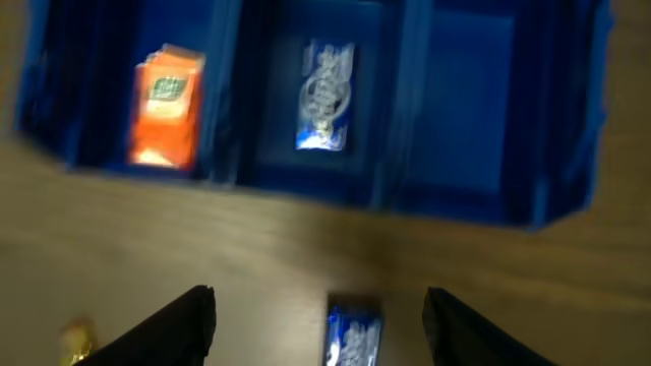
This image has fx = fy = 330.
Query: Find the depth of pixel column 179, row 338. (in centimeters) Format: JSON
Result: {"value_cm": 7}
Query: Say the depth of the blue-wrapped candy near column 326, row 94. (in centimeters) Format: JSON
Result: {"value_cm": 22}
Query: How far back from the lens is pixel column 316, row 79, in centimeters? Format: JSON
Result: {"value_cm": 22}
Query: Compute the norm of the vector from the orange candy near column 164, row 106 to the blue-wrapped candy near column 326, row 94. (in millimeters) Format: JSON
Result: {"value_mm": 100}
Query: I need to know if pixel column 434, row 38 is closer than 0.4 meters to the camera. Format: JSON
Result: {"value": true}
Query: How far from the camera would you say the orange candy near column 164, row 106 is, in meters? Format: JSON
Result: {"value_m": 0.20}
